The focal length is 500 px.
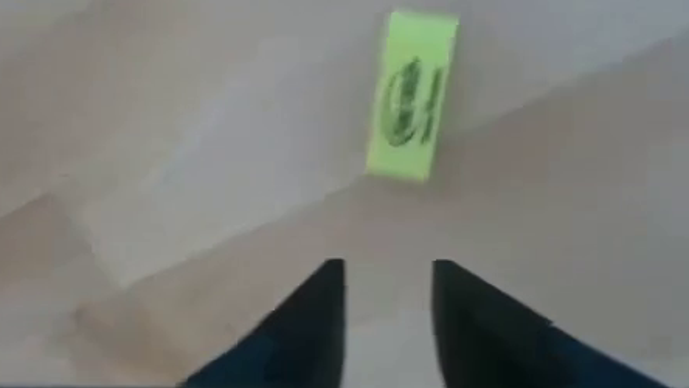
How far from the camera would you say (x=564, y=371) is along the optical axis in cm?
6.0

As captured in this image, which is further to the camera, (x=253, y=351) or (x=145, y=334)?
(x=145, y=334)

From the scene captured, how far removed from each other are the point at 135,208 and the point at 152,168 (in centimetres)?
1.9

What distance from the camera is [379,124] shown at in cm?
16.8

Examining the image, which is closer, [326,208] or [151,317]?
[326,208]

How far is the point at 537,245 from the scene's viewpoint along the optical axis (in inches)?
6.70

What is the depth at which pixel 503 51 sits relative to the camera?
0.512 ft

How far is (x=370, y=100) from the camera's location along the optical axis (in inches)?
6.62

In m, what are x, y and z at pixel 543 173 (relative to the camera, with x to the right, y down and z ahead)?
(0.065, -0.007, 0.163)

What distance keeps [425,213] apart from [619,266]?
66 millimetres

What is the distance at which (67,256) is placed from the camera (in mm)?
210

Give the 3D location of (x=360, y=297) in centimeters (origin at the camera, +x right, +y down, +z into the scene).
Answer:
(0.6, 3.8, 18.8)

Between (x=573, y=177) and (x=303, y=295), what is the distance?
0.116m

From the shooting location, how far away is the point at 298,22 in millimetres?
166

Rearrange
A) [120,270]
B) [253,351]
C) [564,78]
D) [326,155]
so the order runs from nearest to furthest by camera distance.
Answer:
[253,351]
[564,78]
[326,155]
[120,270]

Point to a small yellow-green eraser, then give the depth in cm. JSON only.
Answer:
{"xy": [412, 93], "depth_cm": 16.3}

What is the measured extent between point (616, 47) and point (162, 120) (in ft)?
0.502

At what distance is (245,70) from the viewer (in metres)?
0.174
